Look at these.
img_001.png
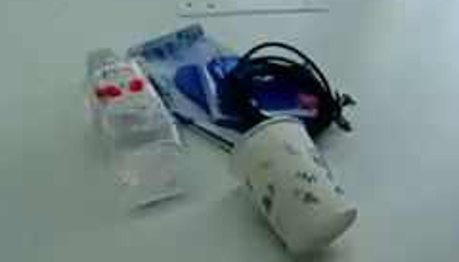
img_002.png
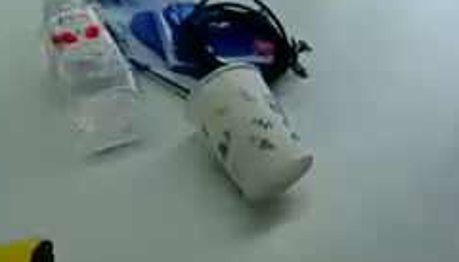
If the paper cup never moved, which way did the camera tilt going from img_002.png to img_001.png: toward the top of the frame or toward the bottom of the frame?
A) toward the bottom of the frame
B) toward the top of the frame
B)
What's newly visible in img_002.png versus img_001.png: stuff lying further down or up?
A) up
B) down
B)
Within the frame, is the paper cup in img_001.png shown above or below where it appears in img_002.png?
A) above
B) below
B)
